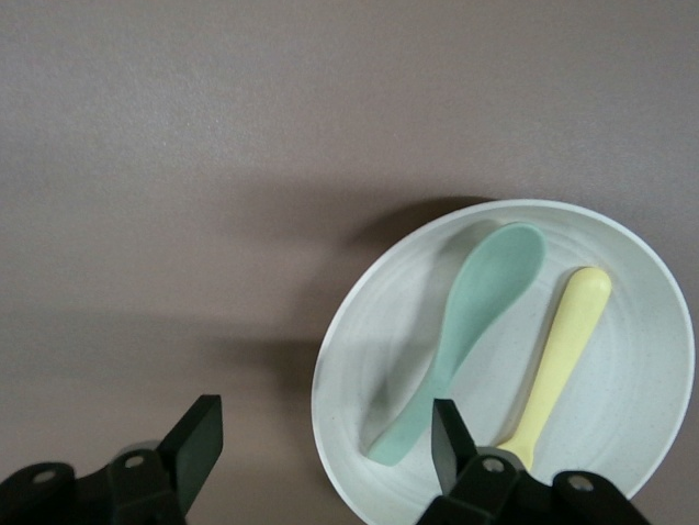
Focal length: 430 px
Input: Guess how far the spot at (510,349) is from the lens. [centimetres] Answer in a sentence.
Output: The z-distance from the camera to the spot at (510,349) is 23.3 centimetres.
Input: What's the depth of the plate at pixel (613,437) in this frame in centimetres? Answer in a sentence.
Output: The scene depth at the plate at pixel (613,437) is 24.4 centimetres.
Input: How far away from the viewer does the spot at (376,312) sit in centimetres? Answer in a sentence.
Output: Relative to the camera, the spot at (376,312) sits at a depth of 22.1 centimetres.
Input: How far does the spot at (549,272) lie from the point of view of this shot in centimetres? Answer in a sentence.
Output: In camera coordinates, the spot at (549,272) has a depth of 22.6 centimetres.
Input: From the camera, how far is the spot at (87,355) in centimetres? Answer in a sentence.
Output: From the lens, the spot at (87,355) is about 21.3 centimetres away.
